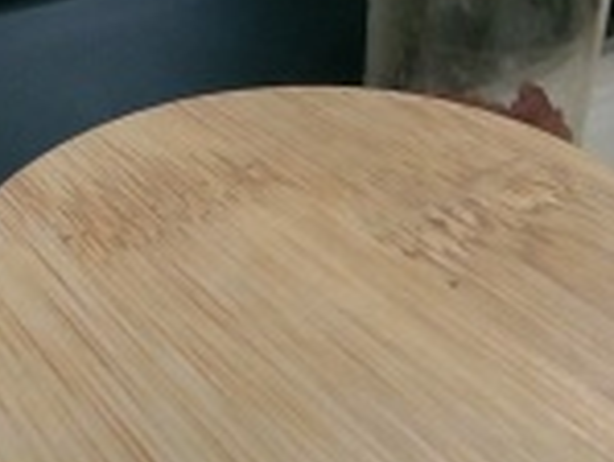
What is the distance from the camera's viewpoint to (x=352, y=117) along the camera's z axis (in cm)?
8.9

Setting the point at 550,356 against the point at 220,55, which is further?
the point at 220,55

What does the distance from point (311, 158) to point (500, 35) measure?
167mm

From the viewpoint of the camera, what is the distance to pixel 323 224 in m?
0.074

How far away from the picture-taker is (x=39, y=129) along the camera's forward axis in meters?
0.306

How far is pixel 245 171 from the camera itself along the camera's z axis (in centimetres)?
8.0

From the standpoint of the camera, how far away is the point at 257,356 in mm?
61

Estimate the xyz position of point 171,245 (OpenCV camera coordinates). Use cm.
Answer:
(-1.1, 0.1, 7.1)

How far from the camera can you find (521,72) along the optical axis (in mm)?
241

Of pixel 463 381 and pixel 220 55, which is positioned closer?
pixel 463 381

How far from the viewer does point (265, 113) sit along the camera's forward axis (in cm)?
8.9

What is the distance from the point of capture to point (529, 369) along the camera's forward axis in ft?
0.199

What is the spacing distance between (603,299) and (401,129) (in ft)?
0.090

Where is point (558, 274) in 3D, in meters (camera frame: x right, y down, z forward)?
(0.019, 0.003, 0.069)

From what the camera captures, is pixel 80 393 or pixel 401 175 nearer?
pixel 80 393

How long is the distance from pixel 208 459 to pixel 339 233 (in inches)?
0.98

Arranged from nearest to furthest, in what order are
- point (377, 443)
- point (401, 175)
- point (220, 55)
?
1. point (377, 443)
2. point (401, 175)
3. point (220, 55)

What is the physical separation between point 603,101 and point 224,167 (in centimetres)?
29.5

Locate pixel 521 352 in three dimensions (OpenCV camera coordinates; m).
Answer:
(0.014, 0.008, 0.062)

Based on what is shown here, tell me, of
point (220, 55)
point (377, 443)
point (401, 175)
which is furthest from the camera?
point (220, 55)

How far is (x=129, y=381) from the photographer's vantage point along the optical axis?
0.192ft

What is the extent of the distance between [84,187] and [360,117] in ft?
0.092
